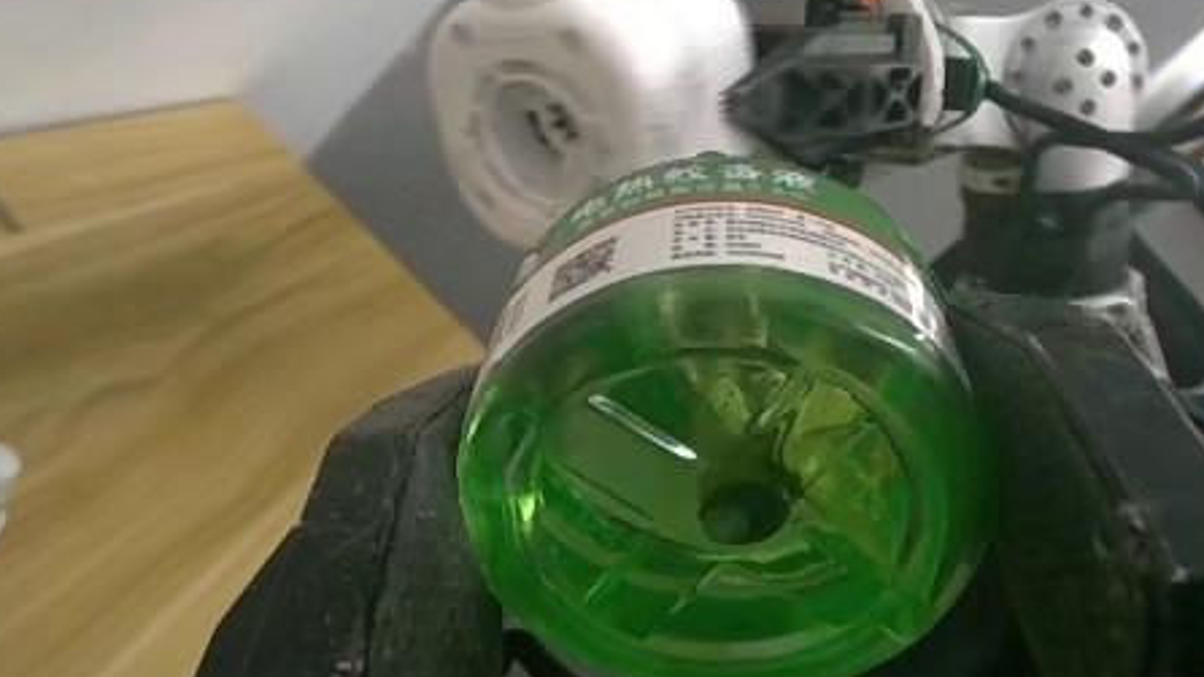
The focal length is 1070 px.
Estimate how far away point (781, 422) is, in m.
0.085
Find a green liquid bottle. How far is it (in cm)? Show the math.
Position in the image: (724, 473)
Edges: (465, 517), (954, 354)
Size in pixels = sqrt((954 - 465)**2 + (517 - 354)**2) = 515 px
Physical size ~ 4.1 cm
Distance = focal length * physical size / size in pixels = 1070 * 4.1 / 515 = 8.5 cm
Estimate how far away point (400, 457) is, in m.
0.081
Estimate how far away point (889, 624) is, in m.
0.090
